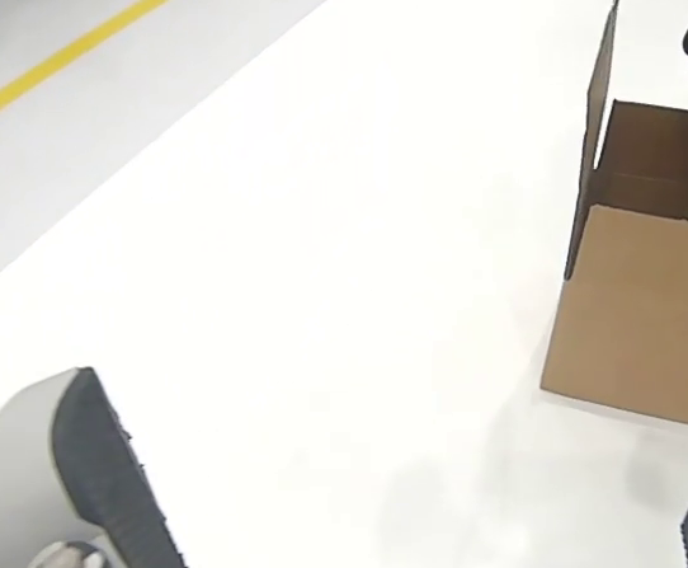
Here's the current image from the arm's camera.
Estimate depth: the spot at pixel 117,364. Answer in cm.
35.9 cm.

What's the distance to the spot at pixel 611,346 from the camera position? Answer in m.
The camera is 0.265 m from the spot at pixel 611,346.

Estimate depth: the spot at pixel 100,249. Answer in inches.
16.9 in, roughly.

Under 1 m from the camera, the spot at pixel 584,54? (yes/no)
Yes

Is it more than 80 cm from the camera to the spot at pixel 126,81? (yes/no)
Yes

